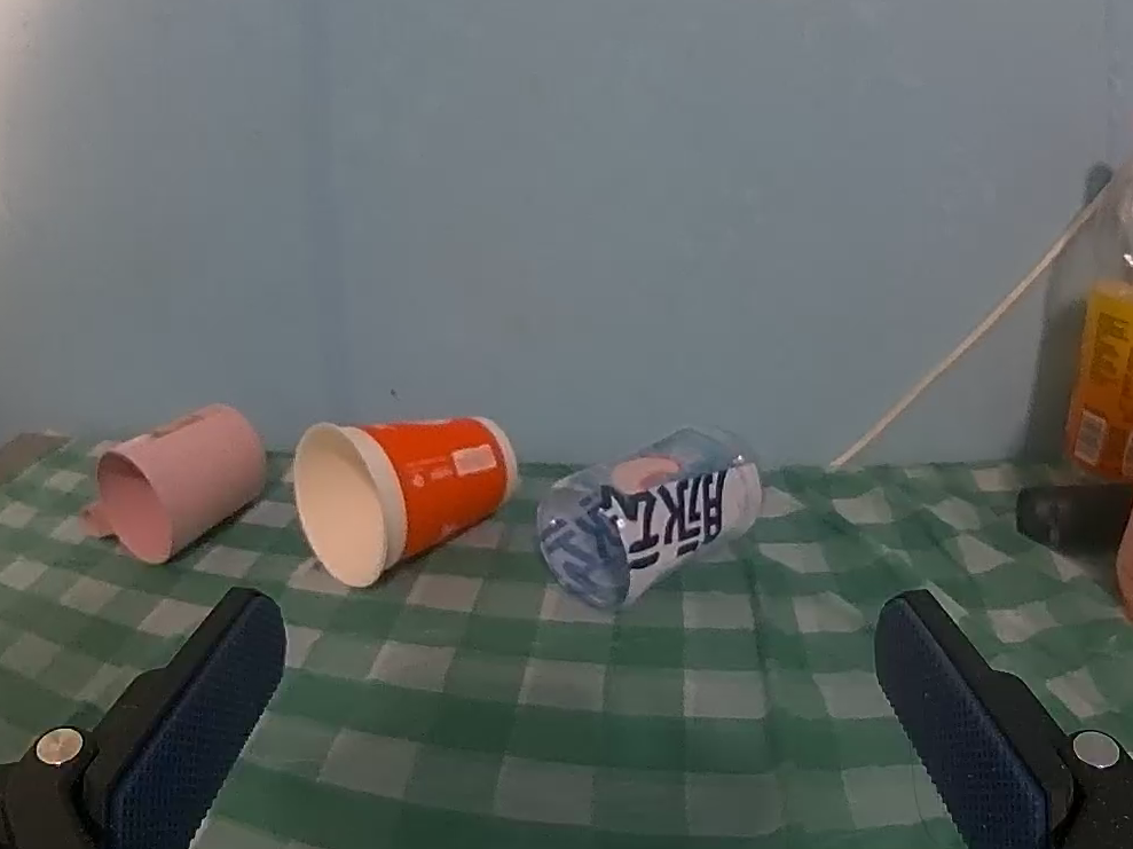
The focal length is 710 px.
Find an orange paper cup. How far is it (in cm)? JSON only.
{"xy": [378, 495], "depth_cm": 32.9}
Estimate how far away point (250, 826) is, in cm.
20.5
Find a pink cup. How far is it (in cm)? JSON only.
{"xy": [167, 485], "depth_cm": 34.6}
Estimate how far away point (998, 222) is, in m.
0.417
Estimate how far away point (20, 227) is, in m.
0.480
